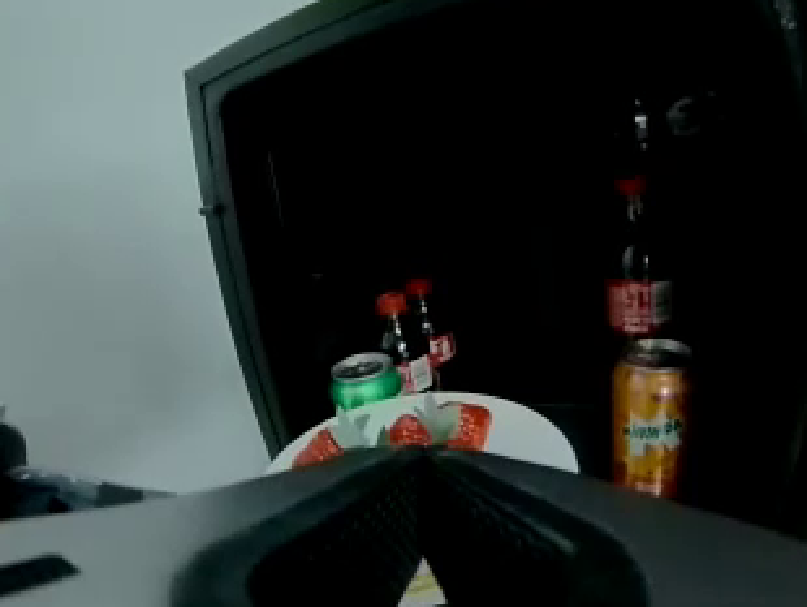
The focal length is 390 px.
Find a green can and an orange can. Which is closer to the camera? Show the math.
Green can: at (363, 381), depth ~ 30.1 cm
Orange can: at (652, 415), depth ~ 23.7 cm
Comparison: 23.7 < 30.1
Answer: orange can
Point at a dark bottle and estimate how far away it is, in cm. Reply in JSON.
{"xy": [641, 264], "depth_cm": 28.8}
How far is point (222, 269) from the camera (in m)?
0.270
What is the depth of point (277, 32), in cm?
21.4
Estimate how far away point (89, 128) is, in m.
0.399
